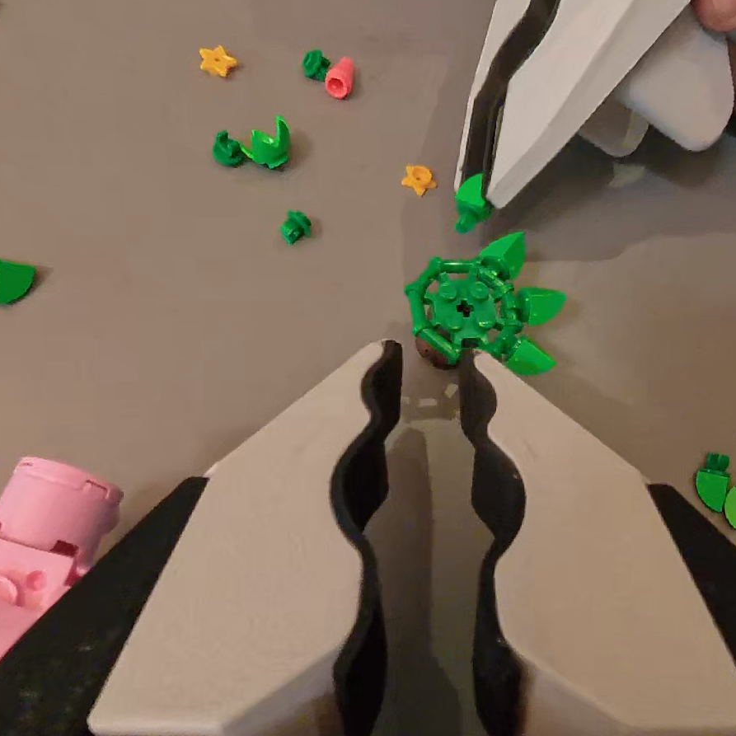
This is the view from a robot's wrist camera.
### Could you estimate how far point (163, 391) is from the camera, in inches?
Estimated at 6.3 in.

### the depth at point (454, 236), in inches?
It's 7.7 in away.

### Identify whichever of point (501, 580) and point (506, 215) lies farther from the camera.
Point (506, 215) is the farther one.

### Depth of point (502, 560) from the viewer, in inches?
I'd say 3.1 in.

